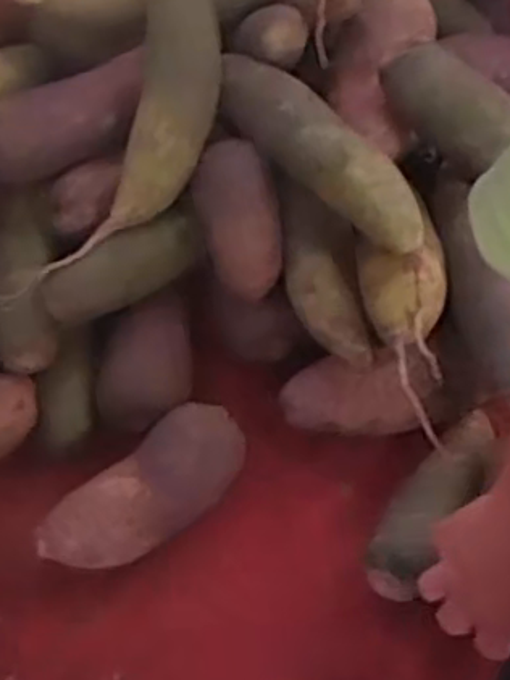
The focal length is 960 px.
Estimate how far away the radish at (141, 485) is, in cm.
66.4
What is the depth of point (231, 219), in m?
0.700
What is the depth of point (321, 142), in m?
0.668
